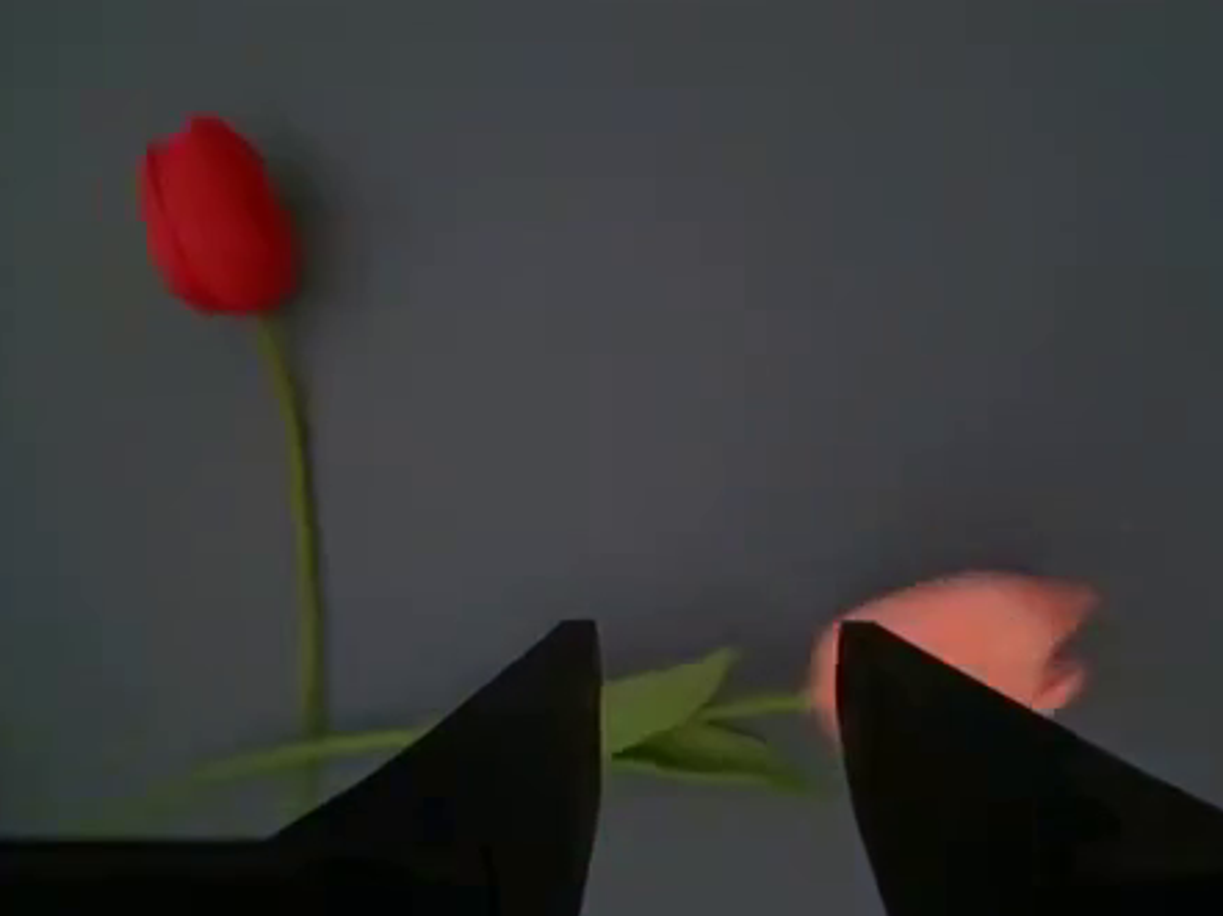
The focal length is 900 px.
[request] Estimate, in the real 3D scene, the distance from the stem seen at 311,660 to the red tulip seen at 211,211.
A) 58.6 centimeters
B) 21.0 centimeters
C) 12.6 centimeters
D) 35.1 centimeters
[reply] C) 12.6 centimeters
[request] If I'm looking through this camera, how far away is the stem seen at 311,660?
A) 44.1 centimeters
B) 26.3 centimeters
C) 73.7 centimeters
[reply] B) 26.3 centimeters
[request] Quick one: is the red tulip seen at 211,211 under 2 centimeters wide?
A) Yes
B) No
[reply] B) No
